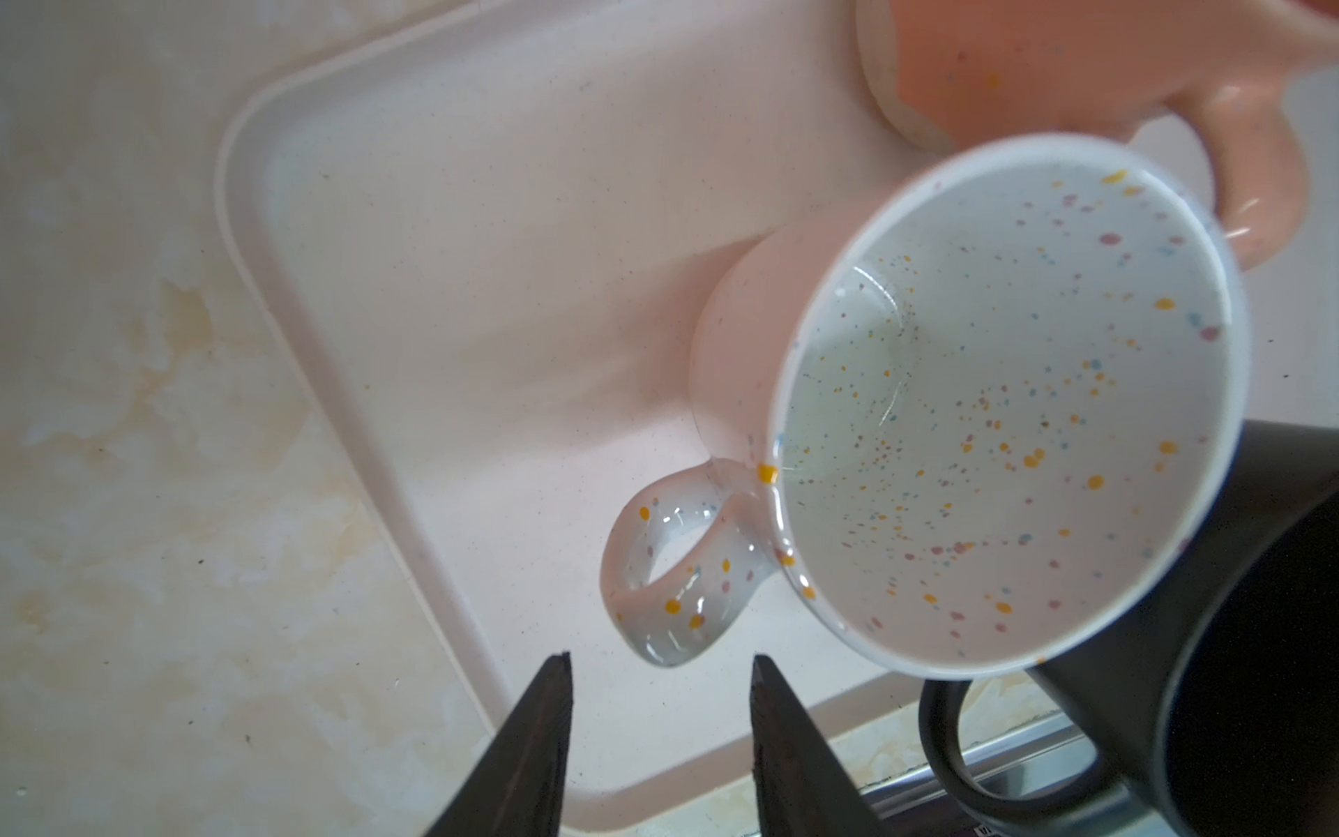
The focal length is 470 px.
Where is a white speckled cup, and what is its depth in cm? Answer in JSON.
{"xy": [862, 344], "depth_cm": 16.8}
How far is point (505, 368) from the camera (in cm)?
15.8
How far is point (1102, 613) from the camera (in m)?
0.088
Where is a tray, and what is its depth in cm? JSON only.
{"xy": [495, 196], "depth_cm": 14.7}
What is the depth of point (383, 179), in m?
0.143
